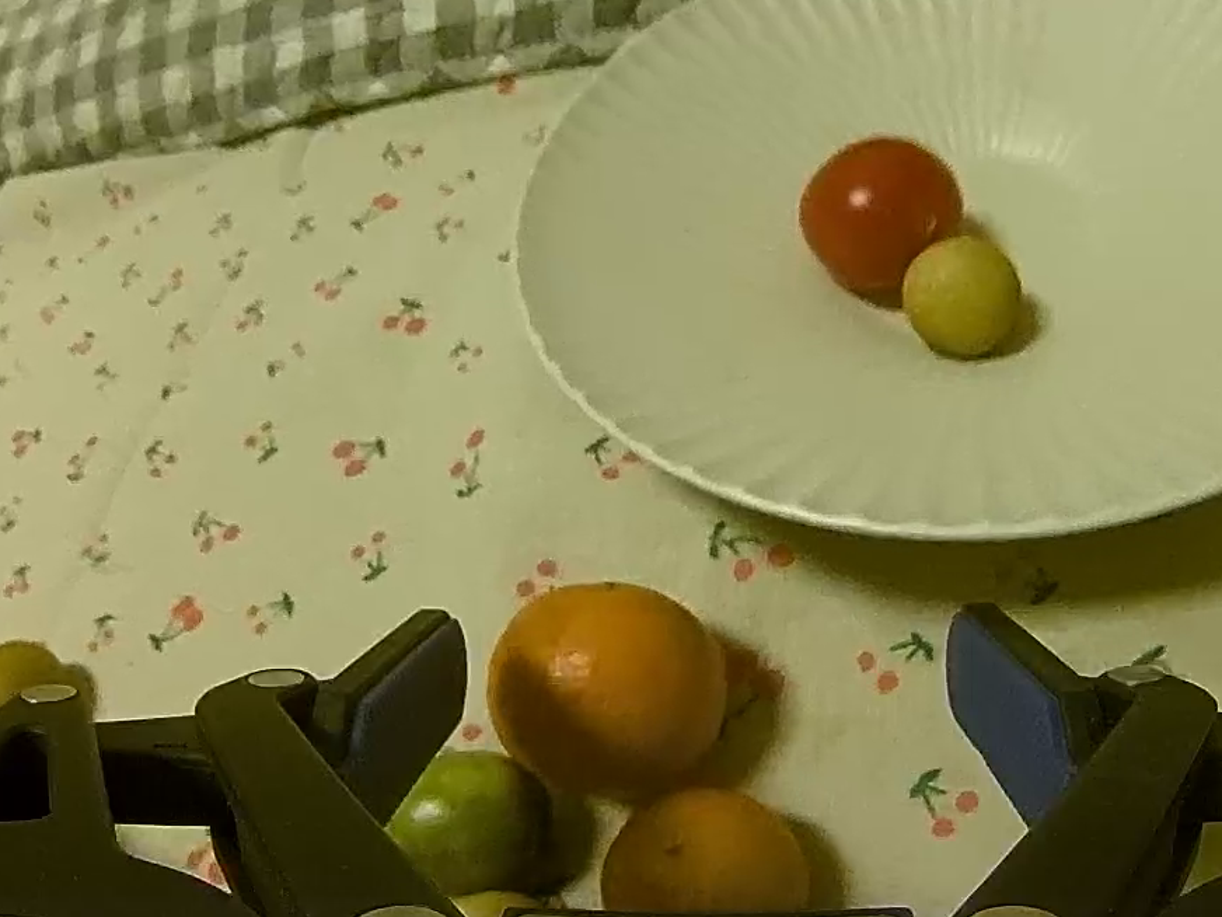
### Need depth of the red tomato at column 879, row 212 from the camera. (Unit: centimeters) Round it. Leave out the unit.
23

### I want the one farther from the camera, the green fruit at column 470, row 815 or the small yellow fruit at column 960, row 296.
small yellow fruit

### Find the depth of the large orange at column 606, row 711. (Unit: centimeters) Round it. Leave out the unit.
16

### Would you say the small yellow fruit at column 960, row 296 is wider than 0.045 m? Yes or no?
No.

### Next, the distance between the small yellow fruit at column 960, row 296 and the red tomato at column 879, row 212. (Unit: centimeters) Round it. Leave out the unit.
3

